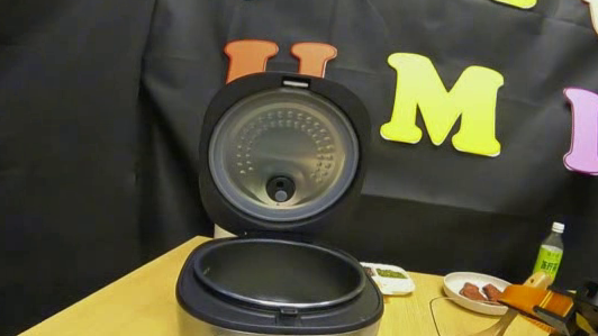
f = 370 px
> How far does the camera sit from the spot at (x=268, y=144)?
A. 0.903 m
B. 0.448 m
B.
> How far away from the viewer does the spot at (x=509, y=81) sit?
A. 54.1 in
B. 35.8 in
B.
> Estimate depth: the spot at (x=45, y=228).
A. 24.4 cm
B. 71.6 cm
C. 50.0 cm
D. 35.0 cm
B.
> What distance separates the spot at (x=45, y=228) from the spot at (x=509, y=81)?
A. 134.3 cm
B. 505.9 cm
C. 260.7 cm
A.
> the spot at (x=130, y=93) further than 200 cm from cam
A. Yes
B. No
B.
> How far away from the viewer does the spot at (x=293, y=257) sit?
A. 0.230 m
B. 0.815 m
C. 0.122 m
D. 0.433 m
D.
